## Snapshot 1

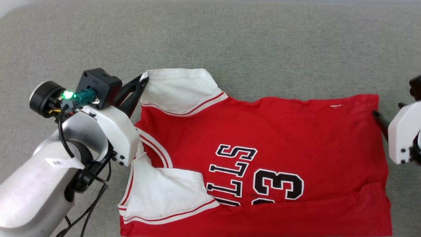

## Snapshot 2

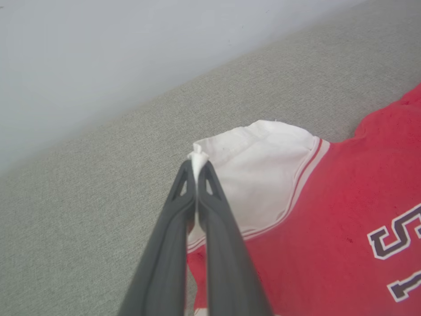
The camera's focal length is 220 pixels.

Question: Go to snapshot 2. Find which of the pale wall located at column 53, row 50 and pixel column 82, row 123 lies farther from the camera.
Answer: pixel column 82, row 123

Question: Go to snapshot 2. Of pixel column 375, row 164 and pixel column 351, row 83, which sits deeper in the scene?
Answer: pixel column 351, row 83

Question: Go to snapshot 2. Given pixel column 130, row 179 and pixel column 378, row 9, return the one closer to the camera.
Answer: pixel column 130, row 179

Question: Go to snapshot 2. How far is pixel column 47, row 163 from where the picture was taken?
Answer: approx. 322 millimetres

